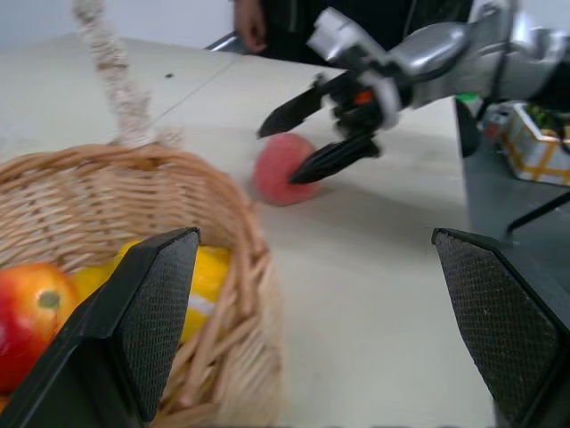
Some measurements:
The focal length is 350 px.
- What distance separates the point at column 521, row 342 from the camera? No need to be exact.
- Approximately 6 cm
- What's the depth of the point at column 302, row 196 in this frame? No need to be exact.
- Approximately 34 cm
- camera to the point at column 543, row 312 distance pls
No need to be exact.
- Approximately 6 cm
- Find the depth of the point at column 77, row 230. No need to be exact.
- Approximately 24 cm
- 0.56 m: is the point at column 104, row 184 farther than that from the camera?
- No
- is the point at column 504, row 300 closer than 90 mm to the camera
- Yes
